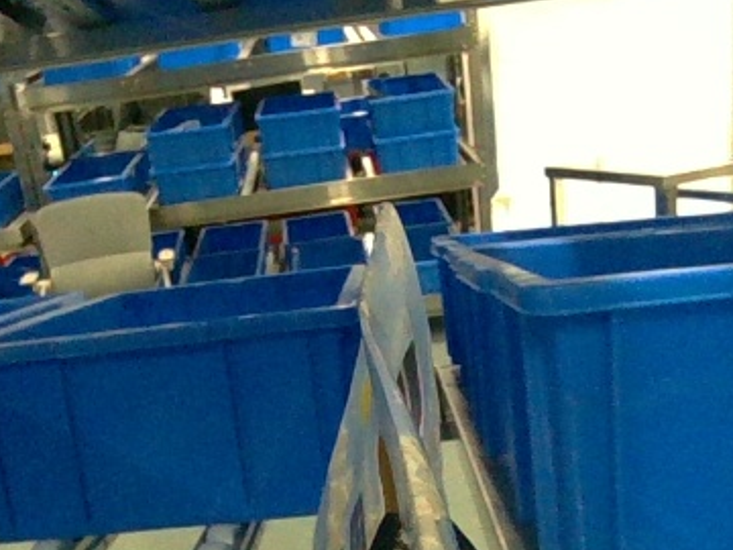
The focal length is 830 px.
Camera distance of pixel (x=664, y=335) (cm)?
The z-distance from the camera to pixel (x=664, y=335) is 39.0 cm.

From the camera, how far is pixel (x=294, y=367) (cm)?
Measured from the camera, pixel (x=294, y=367) is 63.9 cm away.

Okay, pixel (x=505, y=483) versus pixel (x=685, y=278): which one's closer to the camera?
Checking pixel (x=505, y=483) against pixel (x=685, y=278), the one with less depth is pixel (x=685, y=278).

